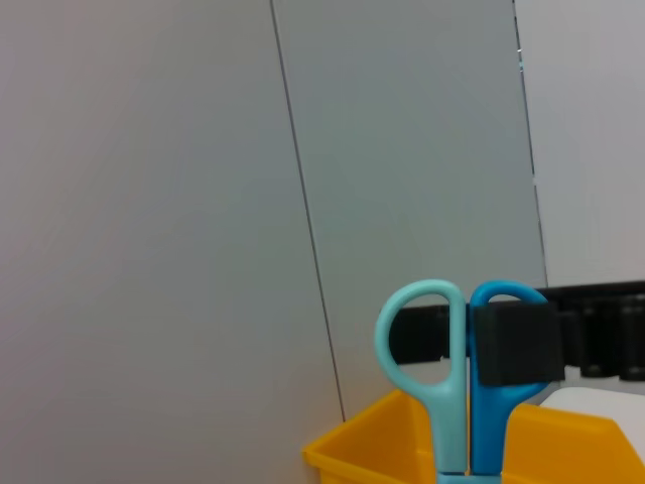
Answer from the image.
Q1. What's the distance to the spot at pixel (115,58) from the camera position? Tell me briefly.
A1. The depth is 37.6 cm.

Q2. From this vantage point, how far off is the spot at pixel (159,51)? Tell me briefly.
A2. Its depth is about 39.7 cm.

Q3. camera to the spot at pixel (638,73) distance pls
Tell me briefly.
A3. The spot at pixel (638,73) sits about 69.9 cm away.

